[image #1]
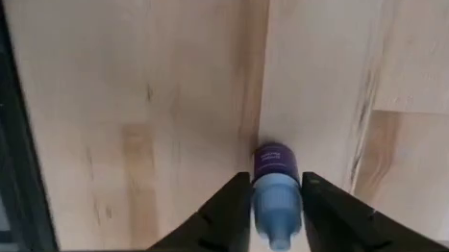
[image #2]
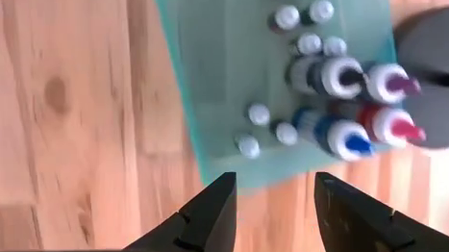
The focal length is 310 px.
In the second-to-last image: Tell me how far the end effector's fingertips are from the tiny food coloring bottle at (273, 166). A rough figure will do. 7 mm.
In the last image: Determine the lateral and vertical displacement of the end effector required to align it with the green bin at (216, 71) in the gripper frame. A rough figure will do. Left 43 mm and up 4 mm.
